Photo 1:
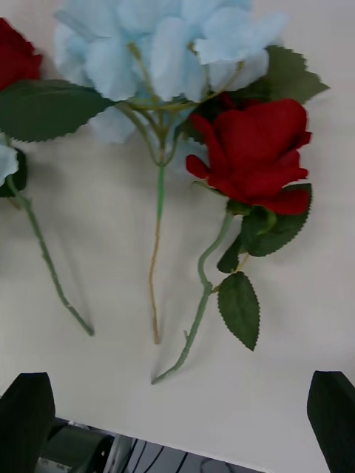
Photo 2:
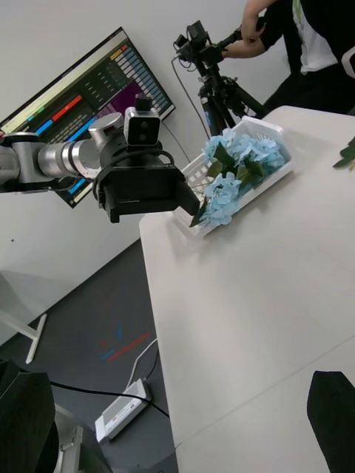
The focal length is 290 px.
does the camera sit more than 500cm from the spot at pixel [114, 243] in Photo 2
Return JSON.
{"answer": false}
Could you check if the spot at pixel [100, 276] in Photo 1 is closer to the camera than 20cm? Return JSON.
{"answer": false}
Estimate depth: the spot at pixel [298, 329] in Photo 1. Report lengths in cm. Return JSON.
{"answer_cm": 26.4}
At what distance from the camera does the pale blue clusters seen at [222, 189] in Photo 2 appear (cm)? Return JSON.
{"answer_cm": 72.2}
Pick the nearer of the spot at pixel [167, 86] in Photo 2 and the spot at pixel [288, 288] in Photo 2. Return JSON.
{"answer": "spot at pixel [288, 288] in Photo 2"}
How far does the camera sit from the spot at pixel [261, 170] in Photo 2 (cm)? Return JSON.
{"answer_cm": 73.8}
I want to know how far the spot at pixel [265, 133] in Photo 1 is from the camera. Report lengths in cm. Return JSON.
{"answer_cm": 16.9}
